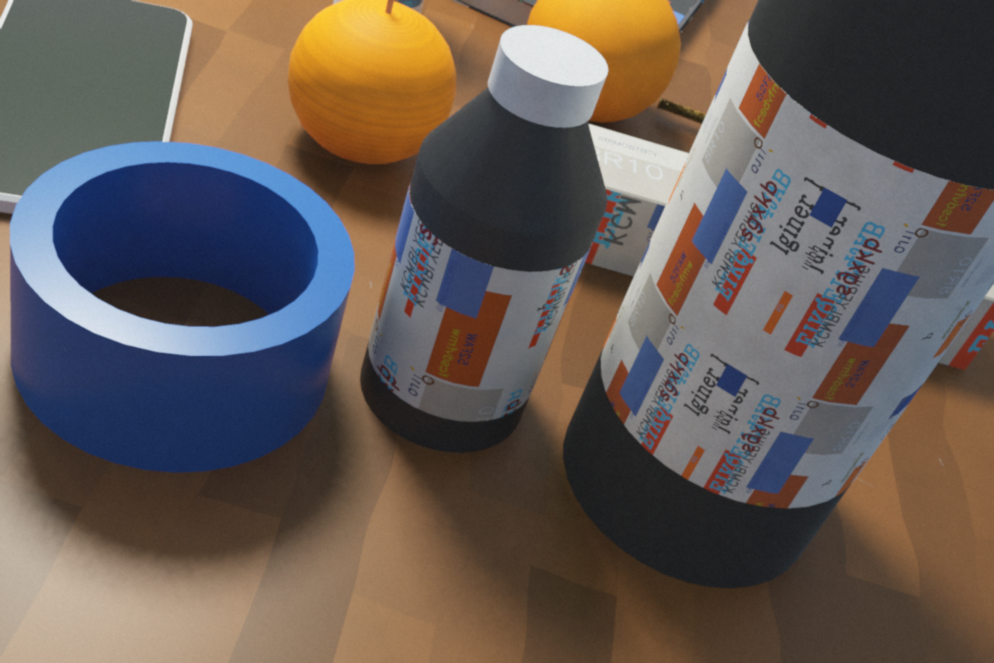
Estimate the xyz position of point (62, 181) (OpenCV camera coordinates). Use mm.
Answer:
(-129, -45, 348)

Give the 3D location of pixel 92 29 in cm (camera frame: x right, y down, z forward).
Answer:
(-16.8, -12.6, 48.7)

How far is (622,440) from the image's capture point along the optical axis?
349mm

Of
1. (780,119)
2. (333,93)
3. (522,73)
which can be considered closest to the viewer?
(780,119)

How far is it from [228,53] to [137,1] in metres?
0.045

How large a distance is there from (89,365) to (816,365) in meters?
0.193

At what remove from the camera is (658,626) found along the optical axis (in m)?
0.346

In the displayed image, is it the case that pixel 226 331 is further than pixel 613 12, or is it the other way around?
pixel 613 12

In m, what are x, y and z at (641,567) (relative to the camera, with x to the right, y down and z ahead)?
(0.045, 0.073, 0.361)

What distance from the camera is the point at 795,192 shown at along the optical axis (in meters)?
0.279

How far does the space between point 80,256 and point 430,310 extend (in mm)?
116

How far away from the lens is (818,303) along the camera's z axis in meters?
0.290

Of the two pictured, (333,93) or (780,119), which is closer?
(780,119)

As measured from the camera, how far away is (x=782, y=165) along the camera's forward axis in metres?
0.279

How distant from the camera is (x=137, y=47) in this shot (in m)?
0.485

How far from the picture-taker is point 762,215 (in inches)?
11.32

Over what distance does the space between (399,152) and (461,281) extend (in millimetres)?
145

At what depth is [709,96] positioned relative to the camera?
2.002 feet

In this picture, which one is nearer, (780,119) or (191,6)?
(780,119)

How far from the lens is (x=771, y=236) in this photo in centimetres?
28.8

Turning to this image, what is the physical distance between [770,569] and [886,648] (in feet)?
0.142

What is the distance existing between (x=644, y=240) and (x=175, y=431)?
0.685ft

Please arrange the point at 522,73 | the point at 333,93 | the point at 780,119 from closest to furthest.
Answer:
the point at 780,119 < the point at 522,73 < the point at 333,93
